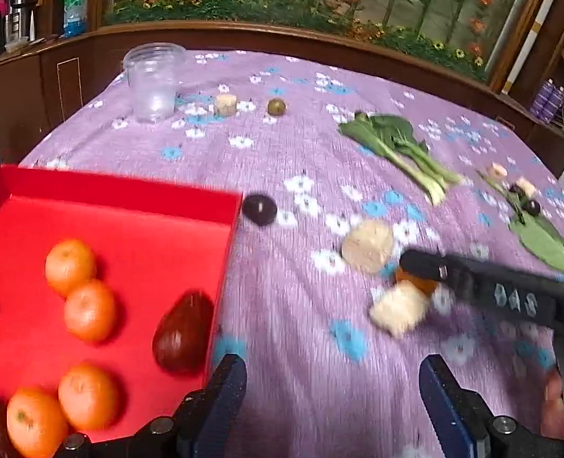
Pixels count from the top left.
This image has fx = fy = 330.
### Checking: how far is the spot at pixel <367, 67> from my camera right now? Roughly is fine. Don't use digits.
One thousand one hundred eighty-nine millimetres.

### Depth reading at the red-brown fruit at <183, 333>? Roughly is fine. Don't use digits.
One hundred forty-eight millimetres.

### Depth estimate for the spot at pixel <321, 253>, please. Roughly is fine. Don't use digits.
Two hundred forty-two millimetres.

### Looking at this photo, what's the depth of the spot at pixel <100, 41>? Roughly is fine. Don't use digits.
One thousand forty-five millimetres.

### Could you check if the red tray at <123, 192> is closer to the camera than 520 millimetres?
Yes.

